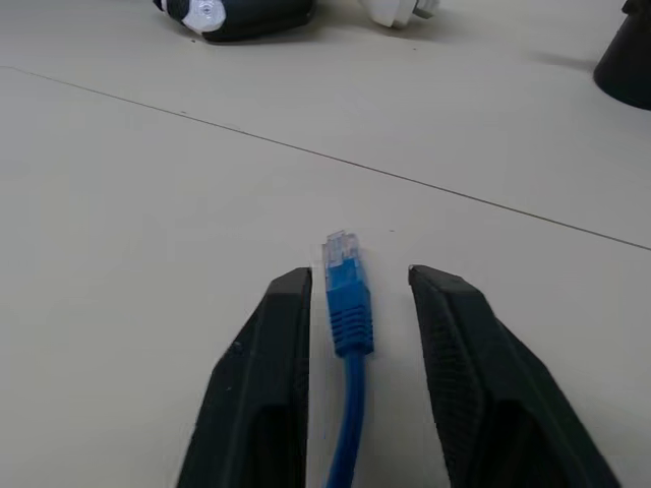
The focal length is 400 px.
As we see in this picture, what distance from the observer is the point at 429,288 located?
0.081 metres

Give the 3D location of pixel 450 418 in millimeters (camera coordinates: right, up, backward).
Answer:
(23, -31, -71)

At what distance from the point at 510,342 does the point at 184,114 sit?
172 millimetres

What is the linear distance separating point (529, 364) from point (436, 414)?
0.030 m

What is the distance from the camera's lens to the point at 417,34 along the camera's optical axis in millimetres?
258

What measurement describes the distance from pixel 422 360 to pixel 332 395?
0.084 ft

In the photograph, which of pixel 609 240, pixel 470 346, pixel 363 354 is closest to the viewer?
pixel 470 346

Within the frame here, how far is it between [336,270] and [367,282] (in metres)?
0.012

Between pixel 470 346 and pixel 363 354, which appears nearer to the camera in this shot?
pixel 470 346

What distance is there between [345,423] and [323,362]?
0.058 feet

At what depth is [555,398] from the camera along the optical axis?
0.199ft

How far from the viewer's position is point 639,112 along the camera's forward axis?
0.208 m

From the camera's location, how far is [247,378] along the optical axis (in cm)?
6.2

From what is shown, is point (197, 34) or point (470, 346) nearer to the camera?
point (470, 346)

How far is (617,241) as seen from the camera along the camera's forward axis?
141 millimetres

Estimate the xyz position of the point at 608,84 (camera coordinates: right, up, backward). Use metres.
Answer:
(0.153, 0.084, -0.210)

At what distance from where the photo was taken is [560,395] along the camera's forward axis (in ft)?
0.201

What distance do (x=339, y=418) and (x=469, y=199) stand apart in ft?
0.320

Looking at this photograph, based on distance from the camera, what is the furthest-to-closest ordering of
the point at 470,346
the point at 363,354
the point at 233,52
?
the point at 233,52 > the point at 363,354 > the point at 470,346

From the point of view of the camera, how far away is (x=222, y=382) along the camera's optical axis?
0.064m

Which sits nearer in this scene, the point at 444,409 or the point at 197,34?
the point at 444,409

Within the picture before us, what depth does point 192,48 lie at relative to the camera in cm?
23.8

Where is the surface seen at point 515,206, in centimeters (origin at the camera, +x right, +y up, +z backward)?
(7.4, 1.4, -15.0)
